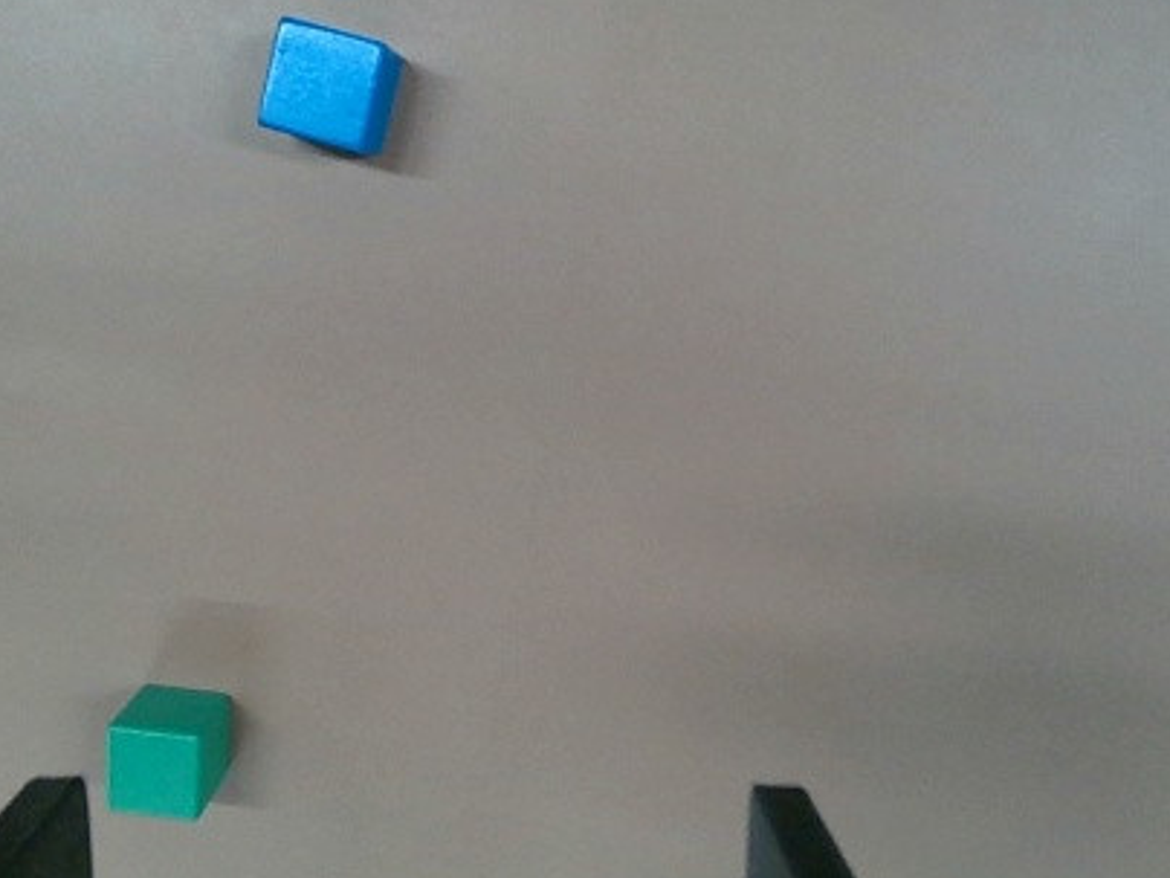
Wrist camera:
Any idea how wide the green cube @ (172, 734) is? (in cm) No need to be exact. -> 6
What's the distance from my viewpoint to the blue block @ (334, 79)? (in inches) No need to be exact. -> 20
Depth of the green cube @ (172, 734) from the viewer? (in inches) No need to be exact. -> 22
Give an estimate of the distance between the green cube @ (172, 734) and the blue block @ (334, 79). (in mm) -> 334
